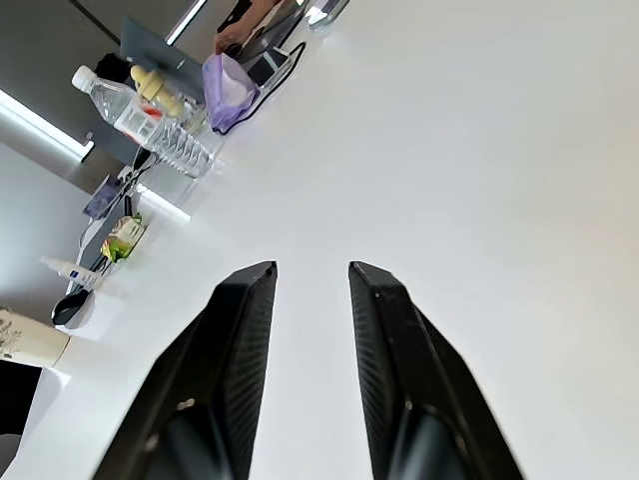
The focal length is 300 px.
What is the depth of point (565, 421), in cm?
11.2
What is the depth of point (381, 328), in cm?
6.5
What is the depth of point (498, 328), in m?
0.140
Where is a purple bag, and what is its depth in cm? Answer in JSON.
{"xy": [228, 90], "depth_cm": 58.1}
